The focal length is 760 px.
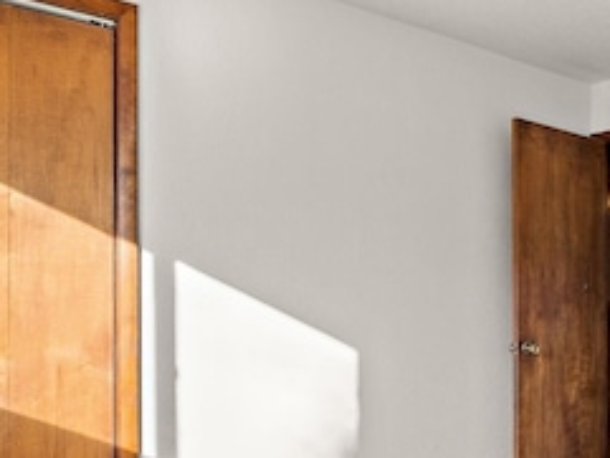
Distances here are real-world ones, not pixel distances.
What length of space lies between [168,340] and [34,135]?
830 mm

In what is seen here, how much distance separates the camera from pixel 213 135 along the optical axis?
323cm

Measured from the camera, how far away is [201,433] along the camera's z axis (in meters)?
3.06

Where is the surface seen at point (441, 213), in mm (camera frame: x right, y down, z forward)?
(699, -76, 3850)

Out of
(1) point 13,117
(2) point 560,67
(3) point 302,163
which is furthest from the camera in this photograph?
(2) point 560,67

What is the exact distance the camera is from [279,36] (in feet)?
11.3

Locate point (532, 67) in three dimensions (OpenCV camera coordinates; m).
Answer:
(1.30, -0.92, 4.31)

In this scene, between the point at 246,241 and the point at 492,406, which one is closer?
the point at 246,241

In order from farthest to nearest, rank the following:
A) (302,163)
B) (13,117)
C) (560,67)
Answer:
(560,67) > (302,163) > (13,117)

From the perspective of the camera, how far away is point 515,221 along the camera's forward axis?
3.87 meters

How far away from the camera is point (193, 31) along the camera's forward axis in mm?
3250

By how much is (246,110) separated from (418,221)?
0.99 metres

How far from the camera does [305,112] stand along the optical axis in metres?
3.47

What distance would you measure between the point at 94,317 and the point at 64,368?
0.20 meters

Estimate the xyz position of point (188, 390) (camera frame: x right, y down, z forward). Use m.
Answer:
(-0.42, 0.63, 3.05)

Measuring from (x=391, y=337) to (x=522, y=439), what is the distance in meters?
0.94

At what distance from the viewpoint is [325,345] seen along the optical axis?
3399 mm

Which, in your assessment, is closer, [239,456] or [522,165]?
[239,456]

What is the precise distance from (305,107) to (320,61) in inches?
9.0

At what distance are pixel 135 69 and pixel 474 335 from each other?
6.60ft

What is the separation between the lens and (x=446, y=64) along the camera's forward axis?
155 inches

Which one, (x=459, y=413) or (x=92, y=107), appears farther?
(x=459, y=413)

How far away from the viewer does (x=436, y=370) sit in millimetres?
3740
